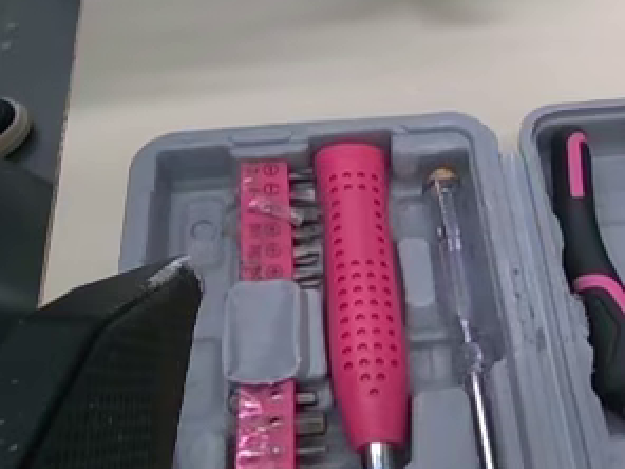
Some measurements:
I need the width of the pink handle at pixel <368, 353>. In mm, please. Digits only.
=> 21
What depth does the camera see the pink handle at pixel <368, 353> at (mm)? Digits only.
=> 233
